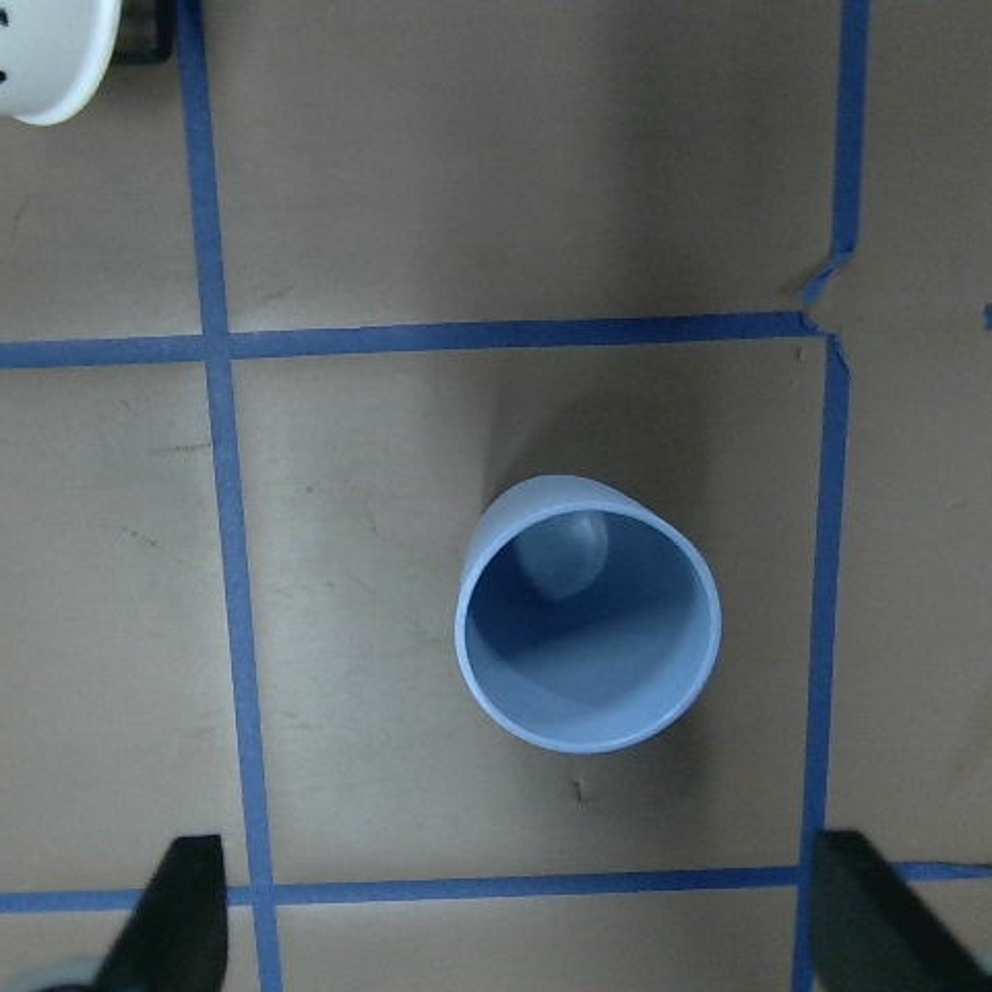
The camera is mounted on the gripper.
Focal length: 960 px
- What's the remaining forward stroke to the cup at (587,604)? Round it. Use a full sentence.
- Along where the gripper points, the separation between its tips and the cup at (587,604) is 0.22 m.
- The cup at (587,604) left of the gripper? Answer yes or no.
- no
